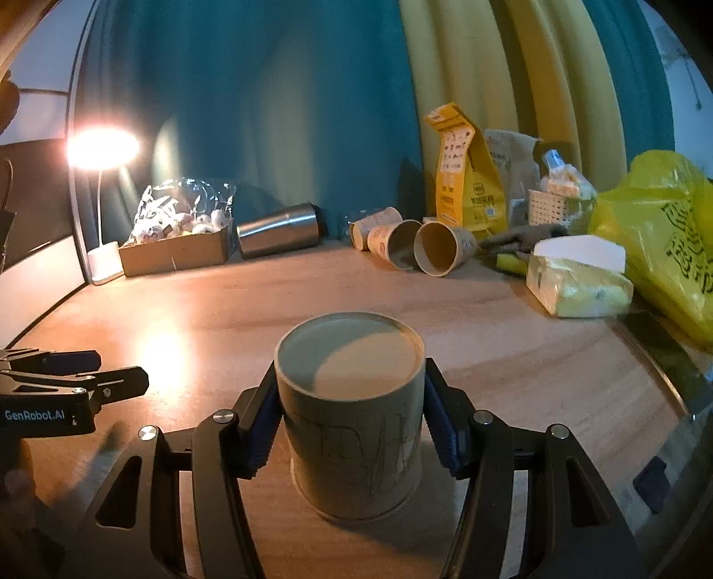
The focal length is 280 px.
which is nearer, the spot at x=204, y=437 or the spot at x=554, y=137 spot at x=204, y=437
